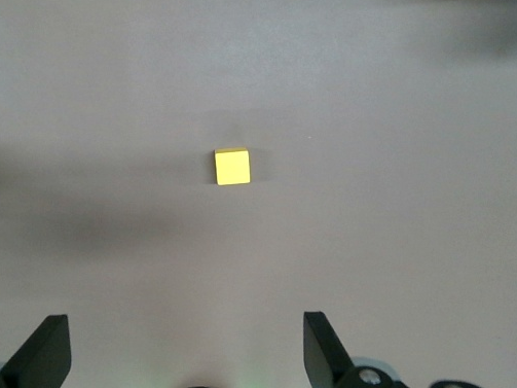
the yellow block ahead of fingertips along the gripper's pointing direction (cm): 43.9
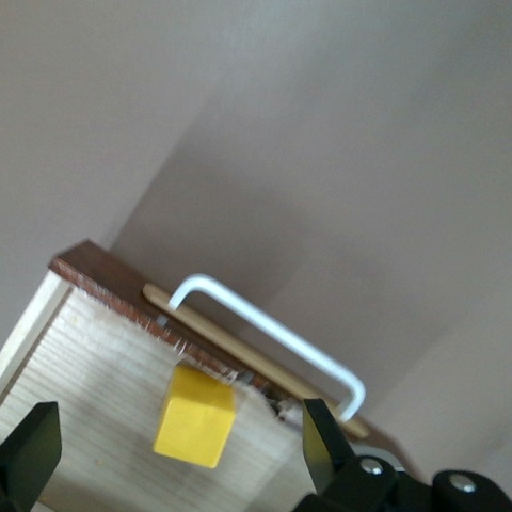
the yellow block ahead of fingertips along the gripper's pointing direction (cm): 12.3
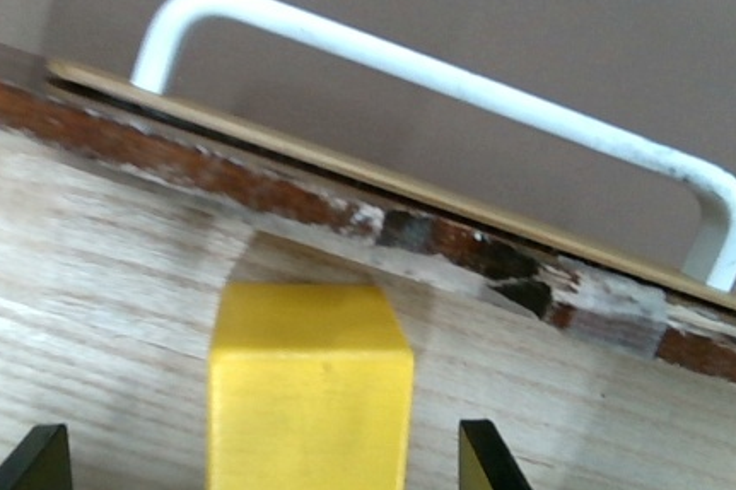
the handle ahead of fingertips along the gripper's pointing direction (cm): 1.5
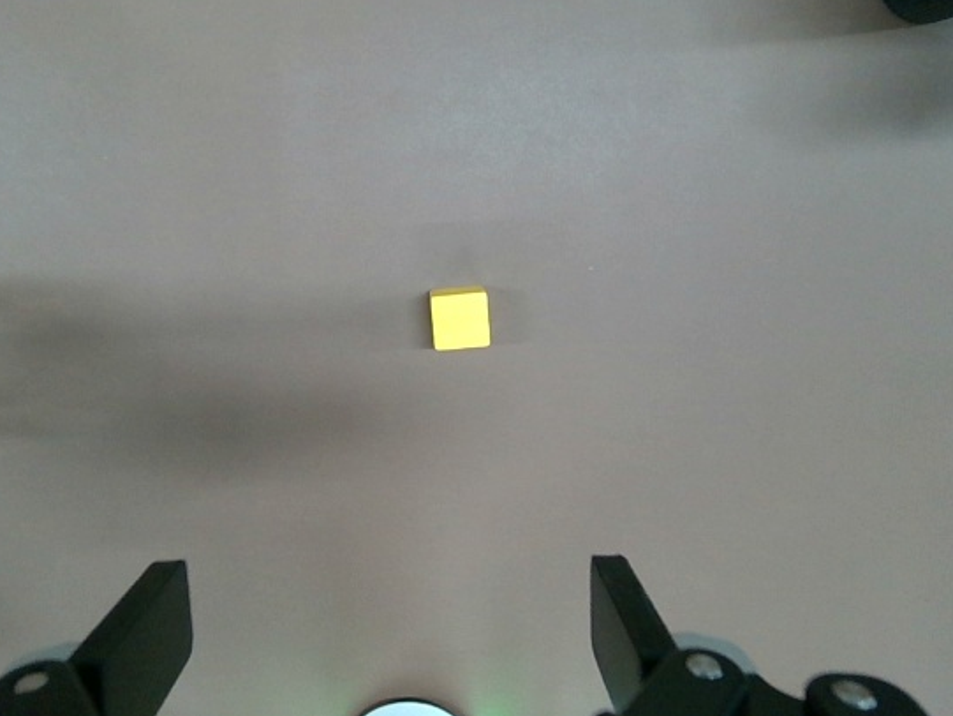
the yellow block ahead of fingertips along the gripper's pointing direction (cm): 44.1
